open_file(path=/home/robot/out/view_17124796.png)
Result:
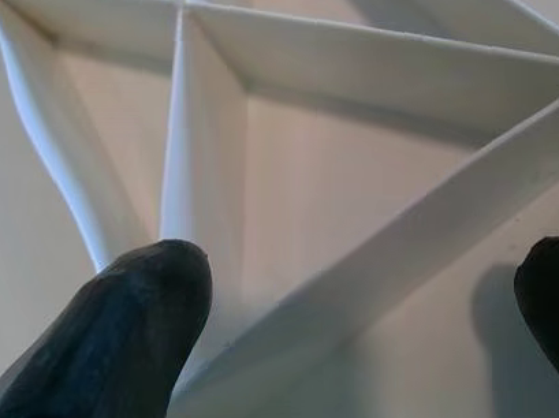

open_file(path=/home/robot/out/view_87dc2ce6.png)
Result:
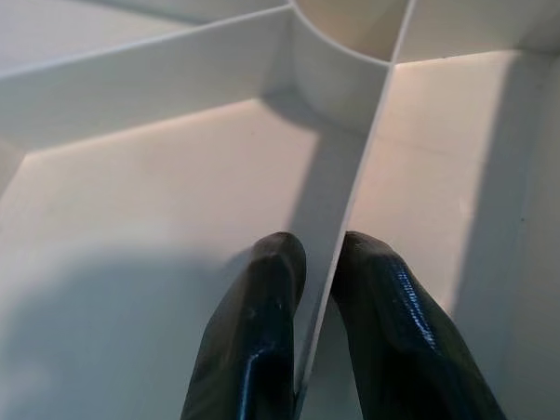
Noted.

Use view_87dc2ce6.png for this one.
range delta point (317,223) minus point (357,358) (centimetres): 4
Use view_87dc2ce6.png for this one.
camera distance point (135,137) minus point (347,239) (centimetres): 5
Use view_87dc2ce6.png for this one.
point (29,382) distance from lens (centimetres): 11
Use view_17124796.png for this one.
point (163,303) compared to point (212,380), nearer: point (163,303)
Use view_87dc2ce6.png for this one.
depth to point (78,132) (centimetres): 14
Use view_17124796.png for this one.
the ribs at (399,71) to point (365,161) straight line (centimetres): 2
